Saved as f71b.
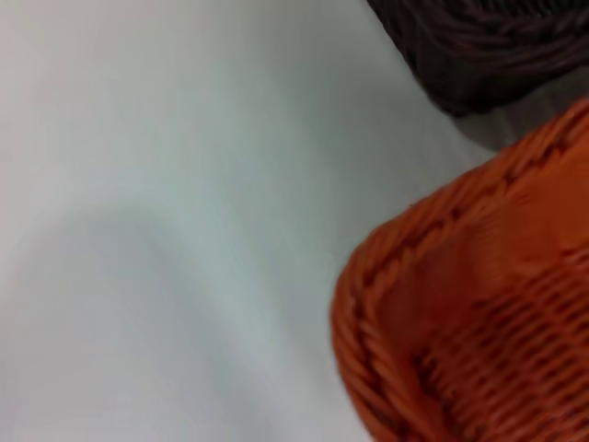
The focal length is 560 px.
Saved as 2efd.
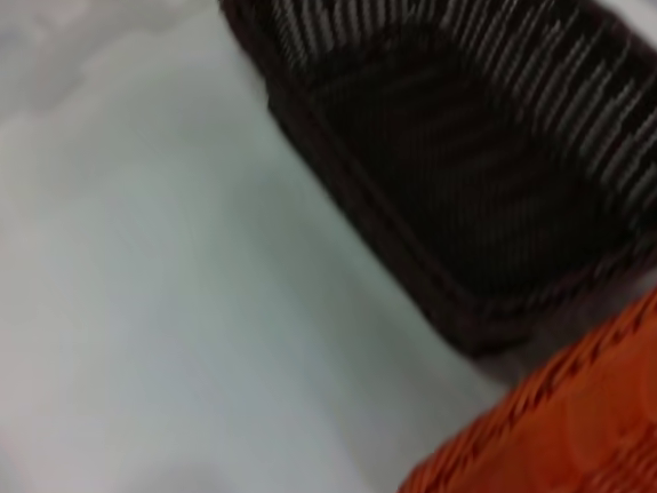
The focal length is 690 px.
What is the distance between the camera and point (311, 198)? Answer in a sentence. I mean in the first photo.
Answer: The range from the camera to point (311, 198) is 0.284 m.
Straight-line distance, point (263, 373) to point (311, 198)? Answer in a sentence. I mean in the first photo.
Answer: From point (263, 373) to point (311, 198) it is 0.089 m.
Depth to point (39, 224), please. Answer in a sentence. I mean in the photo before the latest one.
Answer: The depth of point (39, 224) is 0.281 m.
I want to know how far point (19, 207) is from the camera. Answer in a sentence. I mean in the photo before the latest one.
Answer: The distance from the camera to point (19, 207) is 0.284 m.
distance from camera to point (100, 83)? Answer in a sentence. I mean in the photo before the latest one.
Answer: The camera sees point (100, 83) at a depth of 0.300 m.
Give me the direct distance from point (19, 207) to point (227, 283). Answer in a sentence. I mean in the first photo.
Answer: The straight-line distance between point (19, 207) and point (227, 283) is 0.113 m.
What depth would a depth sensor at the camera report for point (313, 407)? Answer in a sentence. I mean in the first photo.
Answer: Measured from the camera, point (313, 407) is 0.260 m away.
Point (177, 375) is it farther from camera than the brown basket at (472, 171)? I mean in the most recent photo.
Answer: No.
